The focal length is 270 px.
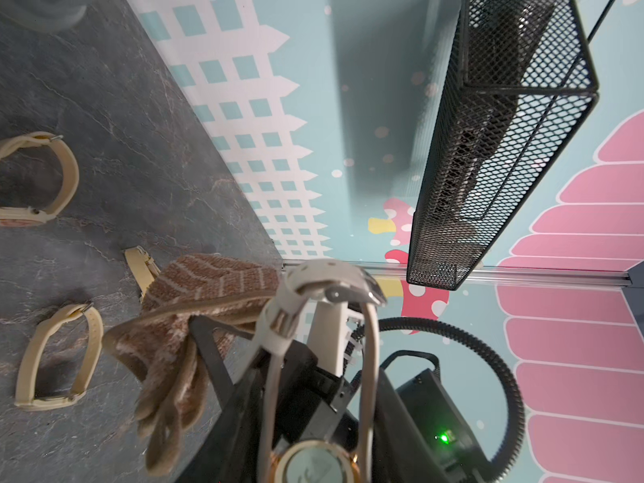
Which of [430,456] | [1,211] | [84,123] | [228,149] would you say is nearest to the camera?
[430,456]

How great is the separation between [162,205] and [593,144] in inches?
24.96

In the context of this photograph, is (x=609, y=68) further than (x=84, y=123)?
Yes

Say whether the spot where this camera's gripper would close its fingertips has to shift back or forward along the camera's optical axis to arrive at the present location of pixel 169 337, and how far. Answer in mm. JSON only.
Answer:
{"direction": "forward", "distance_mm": 69}

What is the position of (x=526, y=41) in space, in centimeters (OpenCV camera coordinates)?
(15.6, -14.3, 20.6)

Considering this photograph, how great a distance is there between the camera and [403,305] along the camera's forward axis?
2.649 feet

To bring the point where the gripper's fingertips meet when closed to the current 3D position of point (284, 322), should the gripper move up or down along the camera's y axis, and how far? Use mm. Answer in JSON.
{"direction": "up", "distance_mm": 27}

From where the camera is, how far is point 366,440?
2.60 inches

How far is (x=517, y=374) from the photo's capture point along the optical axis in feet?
2.27

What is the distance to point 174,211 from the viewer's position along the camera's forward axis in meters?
0.36

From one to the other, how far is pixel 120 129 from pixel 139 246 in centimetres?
11.7

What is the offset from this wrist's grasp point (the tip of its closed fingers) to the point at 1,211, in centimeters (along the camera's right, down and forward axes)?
(-20.4, -6.6, 7.0)

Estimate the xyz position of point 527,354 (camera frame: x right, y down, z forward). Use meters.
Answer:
(0.521, 0.267, 0.706)

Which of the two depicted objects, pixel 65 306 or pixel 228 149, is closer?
pixel 65 306

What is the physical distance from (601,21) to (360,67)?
0.805 feet

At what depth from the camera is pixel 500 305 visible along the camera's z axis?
2.518 feet

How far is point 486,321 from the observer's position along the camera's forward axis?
755 mm

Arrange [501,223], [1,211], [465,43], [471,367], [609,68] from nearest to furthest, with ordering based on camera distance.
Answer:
[1,211], [465,43], [501,223], [609,68], [471,367]

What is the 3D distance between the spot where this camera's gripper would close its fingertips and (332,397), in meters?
0.07

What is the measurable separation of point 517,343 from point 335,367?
724mm

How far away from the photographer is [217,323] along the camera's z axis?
17.3cm

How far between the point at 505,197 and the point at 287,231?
0.55 metres

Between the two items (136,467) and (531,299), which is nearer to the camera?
(136,467)

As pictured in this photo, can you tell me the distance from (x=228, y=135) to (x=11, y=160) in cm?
31.2

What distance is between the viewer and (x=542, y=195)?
1.734 ft

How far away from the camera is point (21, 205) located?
0.20 meters

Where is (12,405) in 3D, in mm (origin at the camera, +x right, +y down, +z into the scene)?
(-231, 114, 197)
